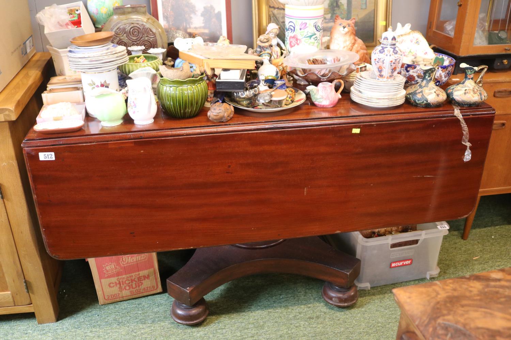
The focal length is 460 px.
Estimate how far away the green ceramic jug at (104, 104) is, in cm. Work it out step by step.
Edge pixels: (86, 107), (126, 107)
Real size ≈ 12.5 cm
Apparent size = 126 - 86 = 40 px
Depth = focal length · real size / apparent size = 460 · 12.5 / 40 = 143.8 cm
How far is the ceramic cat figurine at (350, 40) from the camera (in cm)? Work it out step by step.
Edge pixels: (336, 14), (355, 63)
Real size ≈ 20.2 cm
Apparent size = √((355 - 336)² + (63 - 14)²) = 53 px
Depth = focal length · real size / apparent size = 460 · 20.2 / 53 = 175.3 cm
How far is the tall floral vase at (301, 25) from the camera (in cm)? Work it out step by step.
Edge pixels: (290, 4), (290, 52)
Real size ≈ 17.9 cm
Apparent size = 52 - 4 = 48 px
Depth = focal length · real size / apparent size = 460 · 17.9 / 48 = 171.5 cm
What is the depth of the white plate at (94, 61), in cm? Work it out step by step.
Edge pixels: (70, 64), (128, 59)
Real size ≈ 18.7 cm
Apparent size = √((128 - 70)² + (64 - 59)²) = 58 px
Depth = focal length · real size / apparent size = 460 · 18.7 / 58 = 148.3 cm
